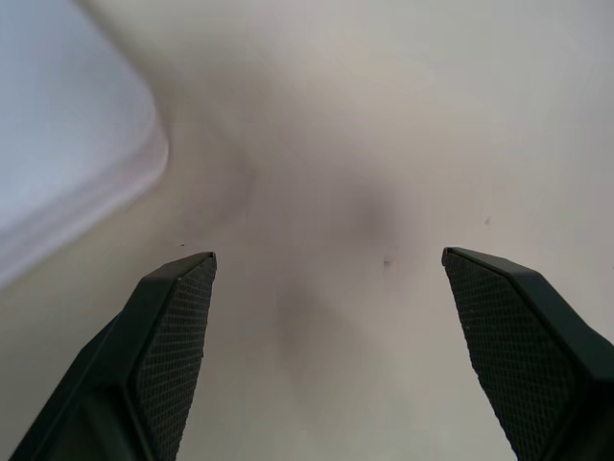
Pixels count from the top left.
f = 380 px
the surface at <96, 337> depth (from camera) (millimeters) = 64
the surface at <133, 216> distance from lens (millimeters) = 126
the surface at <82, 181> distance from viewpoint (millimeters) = 112
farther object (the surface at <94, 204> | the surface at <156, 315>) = surface at <94, 204>
